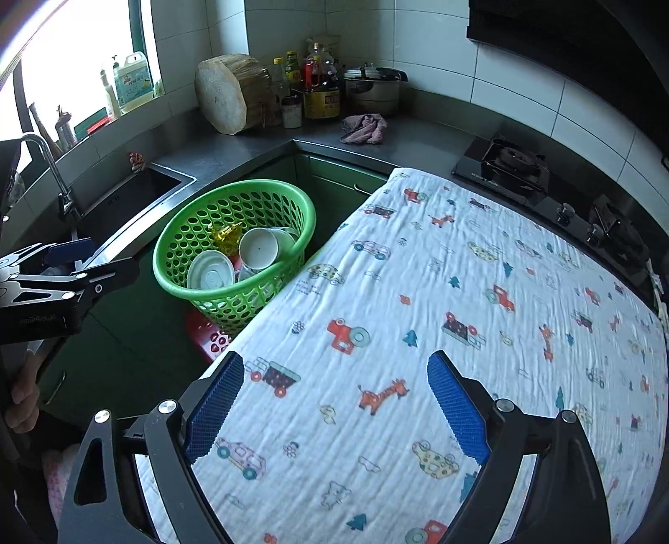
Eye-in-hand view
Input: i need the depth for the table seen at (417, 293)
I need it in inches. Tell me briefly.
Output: Seen from the camera, the table seen at (417, 293) lies at a depth of 11.6 inches.
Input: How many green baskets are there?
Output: There is one green basket.
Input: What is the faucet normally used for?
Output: It supplies water for washing and rinsing.
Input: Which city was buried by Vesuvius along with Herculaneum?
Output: Pompeii
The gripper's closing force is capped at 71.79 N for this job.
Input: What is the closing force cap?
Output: 71.79 N
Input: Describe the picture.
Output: A kitchen with a dark counter, a sink, a stove, a green basket of dishes and a surface covered by a white patterned cloth, with black gripper jaws in front.
